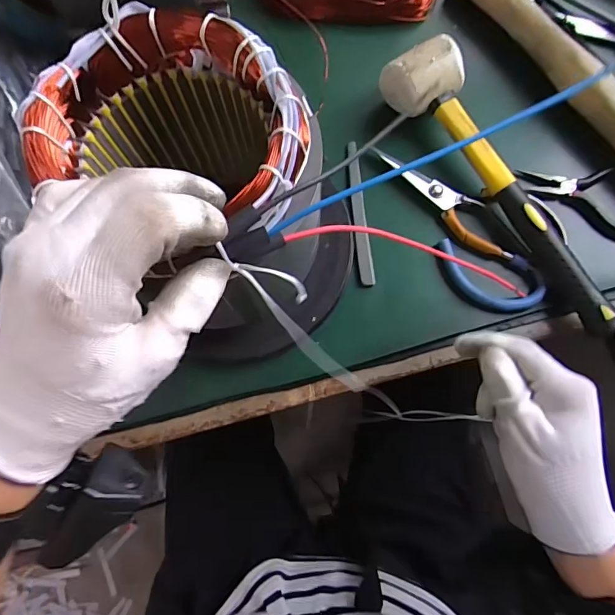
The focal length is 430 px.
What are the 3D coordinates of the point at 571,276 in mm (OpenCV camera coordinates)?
(206, -24, 342)

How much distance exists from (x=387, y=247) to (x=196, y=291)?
22.1cm

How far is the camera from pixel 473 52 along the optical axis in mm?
435

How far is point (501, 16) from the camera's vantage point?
1.298ft

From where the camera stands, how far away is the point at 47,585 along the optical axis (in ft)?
3.34

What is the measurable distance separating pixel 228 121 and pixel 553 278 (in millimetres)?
276

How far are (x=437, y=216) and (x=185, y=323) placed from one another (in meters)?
0.27

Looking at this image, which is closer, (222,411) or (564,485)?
(564,485)

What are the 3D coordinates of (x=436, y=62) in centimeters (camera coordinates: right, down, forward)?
(10.5, -20.1, 35.5)

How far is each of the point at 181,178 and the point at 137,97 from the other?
114 mm

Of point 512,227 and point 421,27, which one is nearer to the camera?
point 512,227

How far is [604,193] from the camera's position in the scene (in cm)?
38.3

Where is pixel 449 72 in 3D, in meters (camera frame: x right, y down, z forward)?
(0.116, -0.194, 0.358)

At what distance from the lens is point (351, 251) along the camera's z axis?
364 mm

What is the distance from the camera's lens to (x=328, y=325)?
35.8 centimetres

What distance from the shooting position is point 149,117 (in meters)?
0.26

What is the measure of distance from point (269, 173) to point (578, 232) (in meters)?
0.32

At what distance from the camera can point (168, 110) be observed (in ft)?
0.85

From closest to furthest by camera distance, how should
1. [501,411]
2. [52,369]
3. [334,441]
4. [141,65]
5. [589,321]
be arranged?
[52,369] → [141,65] → [501,411] → [589,321] → [334,441]

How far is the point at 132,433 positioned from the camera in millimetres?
349

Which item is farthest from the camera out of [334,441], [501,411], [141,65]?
[334,441]

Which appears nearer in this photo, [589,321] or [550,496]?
[550,496]

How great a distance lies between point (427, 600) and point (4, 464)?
15.32 inches
